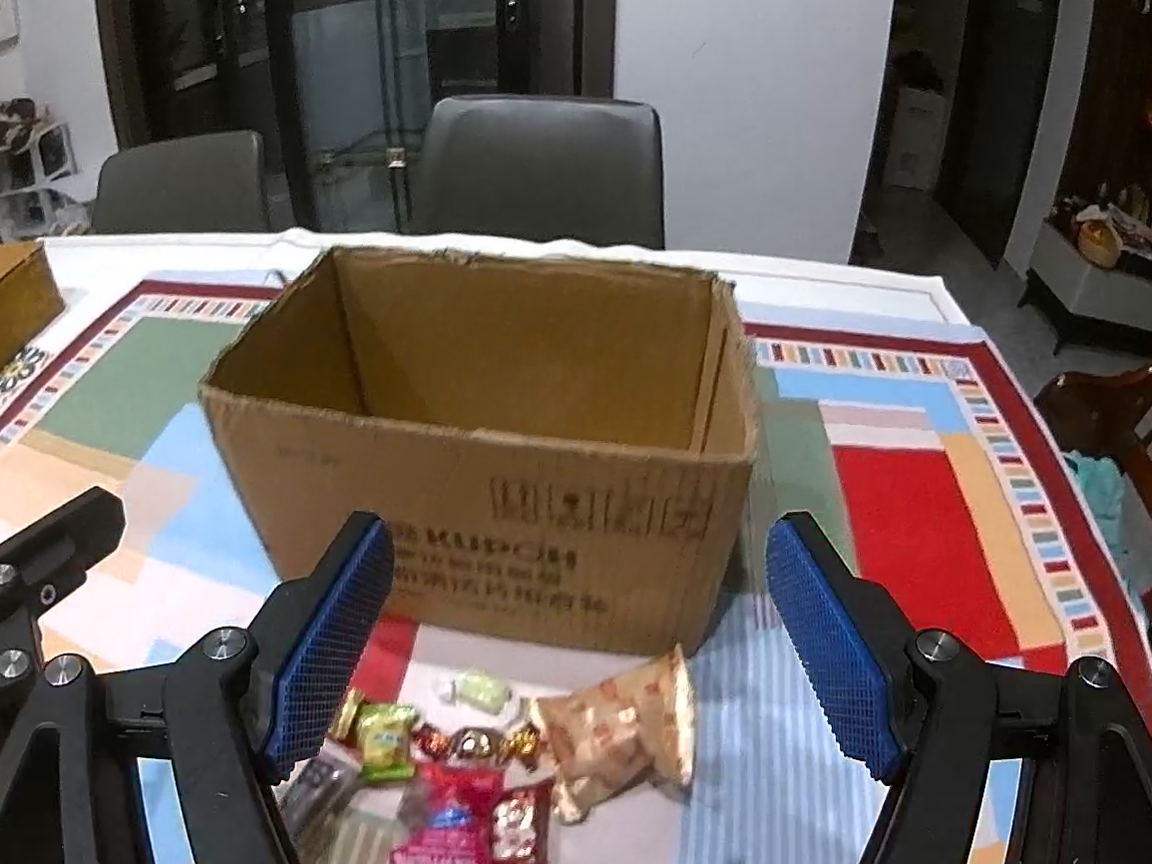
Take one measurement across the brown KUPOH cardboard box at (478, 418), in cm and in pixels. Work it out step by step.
True size: about 19.9 cm
Opposite edges: (457, 628), (495, 258)
Size in pixels = sqrt((495 - 457)^2 + (628 - 258)^2) = 372 px
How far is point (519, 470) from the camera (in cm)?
21.6
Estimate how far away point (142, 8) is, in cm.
136.6
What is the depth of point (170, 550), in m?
0.33
